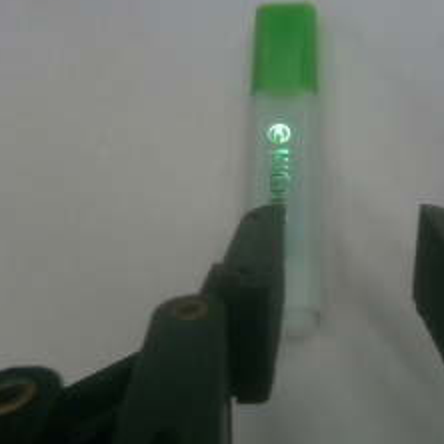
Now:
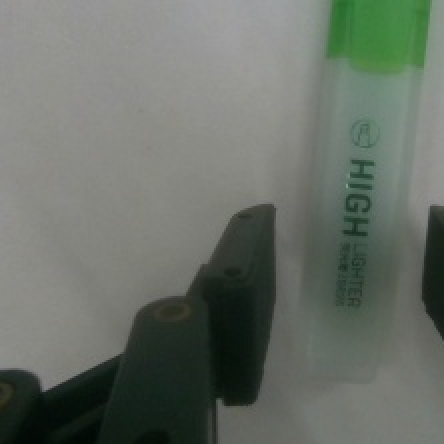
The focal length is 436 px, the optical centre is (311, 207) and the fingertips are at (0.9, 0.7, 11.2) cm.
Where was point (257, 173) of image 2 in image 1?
[210, 186]
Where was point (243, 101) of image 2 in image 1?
[196, 139]
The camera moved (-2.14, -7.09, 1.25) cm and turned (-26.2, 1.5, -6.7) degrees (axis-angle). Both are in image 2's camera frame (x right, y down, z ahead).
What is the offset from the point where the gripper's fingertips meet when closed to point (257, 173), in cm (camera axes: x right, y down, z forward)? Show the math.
In image 1: (210, 186)
Lens distortion: small
Without the rotation = (210, 186) rotated by (26.2, -1.5, 6.7) degrees = (198, -50)
Disparity in y = -50 - 173 = -223 px
Pixels from centre = -50 - 207 = -257 px
Depth = (focal length × move down - pixels from centre × move ahead) / disparity = (436 × (-7.09) - (-257) × 1.25) / (-223) = (-3091.24 - (-321.25)) / (-223) = -2769.99 / (-223) = 12.4 cm
Right of the camera = (x - centre x) × depth / focal length = (257 - 311) × 12.4 / 436 = -1.5 cm
Down from the camera = (y - centre y) × depth / focal length = (173 - 207) × 12.4 / 436 = -1.0 cm
Offset = (right, down, depth) - fingertips = (-1.5, -1.0, 12.4) - (0.9, 0.7, 11.2) = (-2.4, -1.7, 1.2) cm
Between the fingers? no
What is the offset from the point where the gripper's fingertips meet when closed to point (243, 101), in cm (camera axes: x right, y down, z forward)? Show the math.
In image 1: (196, 139)
Lens distortion: small
Without the rotation = (196, 139) rotated by (26.2, -1.5, 6.7) degrees = (181, -119)
Disparity in y = -119 - 101 = -220 px
Pixels from centre = -119 - 207 = -326 px
Depth = (focal length × move down - pixels from centre × move ahead) / disparity = (436 × (-7.09) - (-326) × 1.25) / (-220) = (-3091.24 - (-407.5)) / (-220) = -2683.74 / (-220) = 12.2 cm
Right of the camera = (x - centre x) × depth / focal length = (243 - 311) × 12.2 / 436 = -1.9 cm
Down from the camera = (y - centre y) × depth / focal length = (101 - 207) × 12.2 / 436 = -3.0 cm
Offset = (right, down, depth) - fingertips = (-1.9, -3.0, 12.2) - (0.9, 0.7, 11.2) = (-2.8, -3.7, 1.0) cm
Between the fingers? no
